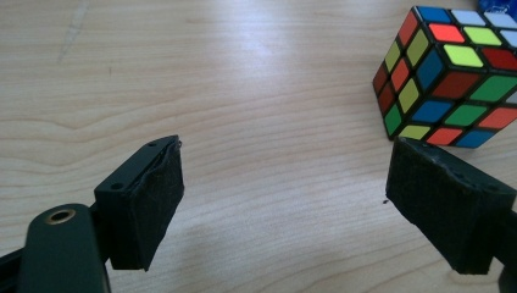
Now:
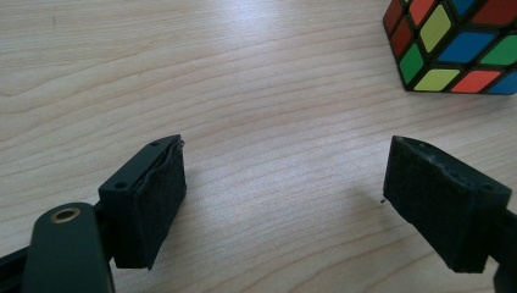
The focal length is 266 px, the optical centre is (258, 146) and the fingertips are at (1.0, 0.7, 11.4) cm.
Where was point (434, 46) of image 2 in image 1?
[408, 109]
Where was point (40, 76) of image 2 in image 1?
[98, 114]
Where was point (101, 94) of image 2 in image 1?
[145, 131]
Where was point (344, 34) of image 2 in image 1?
[341, 92]
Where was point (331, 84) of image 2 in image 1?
[329, 132]
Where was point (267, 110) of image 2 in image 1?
[277, 151]
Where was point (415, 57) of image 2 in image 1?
[395, 115]
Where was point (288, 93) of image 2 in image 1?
[294, 138]
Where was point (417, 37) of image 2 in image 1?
[397, 100]
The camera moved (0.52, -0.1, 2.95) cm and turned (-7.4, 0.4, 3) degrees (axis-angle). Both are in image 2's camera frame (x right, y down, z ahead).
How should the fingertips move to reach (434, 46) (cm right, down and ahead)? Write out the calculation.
In image 1: (408, 109)
Lens distortion: small
Without the rotation = (408, 109) rotated by (7.4, -0.4, -3) degrees = (407, 65)
Parallax in x = 407 − 434 = -27 px
Pixels from centre = 407 − 258 = 149 px
Depth = (focal length × move right − pixels from centre × move ahead) ÷ parallax = (266 × 0.52 − 149 × 2.95) ÷ (-27) = (138.32 − 439.55) ÷ (-27) = -301.23 ÷ (-27) = 11.2 cm
Right of the camera = (x − centre x) × depth ÷ focal length = (434 − 258) × 11.2 ÷ 266 = 7.4 cm
Down from the camera = (y − centre y) × depth ÷ focal length = (46 − 146) × 11.2 ÷ 266 = -4.2 cm
Offset = (right, down, depth) − fingertips = (7.4, -4.2, 11.2) − (1.0, 0.7, 11.4) = (6.4, -4.9, -0.2) cm
Would the fingertips close on that exact spot? no
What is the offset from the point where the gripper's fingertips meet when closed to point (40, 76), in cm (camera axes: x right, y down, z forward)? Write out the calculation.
In image 1: (98, 114)
Lens distortion: small
Without the rotation = (98, 114) rotated by (7.4, -0.4, -3) degrees = (89, 87)
Parallax in x = 89 − 40 = 49 px
Pixels from centre = 89 − 258 = -169 px
Depth = (focal length × move right − pixels from centre × move ahead) ÷ parallax = (266 × 0.52 − (-169) × 2.95) ÷ 49 = (138.32 − (-498.55)) ÷ 49 = 636.87 ÷ 49 = 13.0 cm
Right of the camera ≈ -10.8 cm
Down from the camera ≈ -3.5 cm
Offset = (right, down, depth) − fingertips = (-10.8, -3.5, 13.0) − (1.0, 0.7, 11.4) = (-11.8, -4.2, 1.6) cm
Would the fingertips close on that exact spot? no
